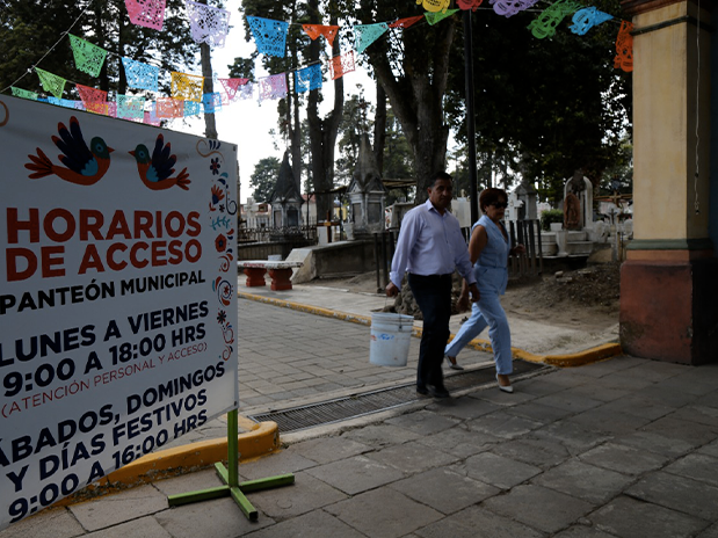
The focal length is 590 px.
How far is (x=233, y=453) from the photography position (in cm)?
310

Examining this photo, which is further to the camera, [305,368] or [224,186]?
[305,368]

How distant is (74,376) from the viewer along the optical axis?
7.29ft

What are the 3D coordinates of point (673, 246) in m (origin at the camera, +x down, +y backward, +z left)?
(-0.24, -6.25, -3.30)

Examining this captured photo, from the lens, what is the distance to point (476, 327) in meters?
5.56

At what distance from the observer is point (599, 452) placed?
12.2 ft

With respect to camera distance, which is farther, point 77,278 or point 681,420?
point 681,420

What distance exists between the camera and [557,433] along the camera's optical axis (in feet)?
13.4

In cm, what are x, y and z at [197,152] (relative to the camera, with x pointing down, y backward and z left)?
(-58, -288, 80)

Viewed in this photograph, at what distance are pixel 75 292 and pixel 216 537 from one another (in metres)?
1.30

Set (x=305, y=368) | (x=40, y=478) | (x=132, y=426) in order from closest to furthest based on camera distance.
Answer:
1. (x=40, y=478)
2. (x=132, y=426)
3. (x=305, y=368)

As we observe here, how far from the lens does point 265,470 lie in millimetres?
3480

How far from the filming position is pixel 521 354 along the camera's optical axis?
6512mm

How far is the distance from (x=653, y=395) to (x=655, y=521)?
7.95ft

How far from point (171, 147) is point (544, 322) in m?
7.13

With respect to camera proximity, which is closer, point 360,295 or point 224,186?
point 224,186

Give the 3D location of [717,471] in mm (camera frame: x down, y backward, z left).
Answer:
(1165, -3426, -2061)

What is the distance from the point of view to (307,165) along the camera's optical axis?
6905 centimetres

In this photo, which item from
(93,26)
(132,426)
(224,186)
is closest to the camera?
(132,426)

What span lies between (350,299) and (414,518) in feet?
29.5

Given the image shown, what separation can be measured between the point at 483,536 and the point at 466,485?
553mm

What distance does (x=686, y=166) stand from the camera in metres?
6.16

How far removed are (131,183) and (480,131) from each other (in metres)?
17.8
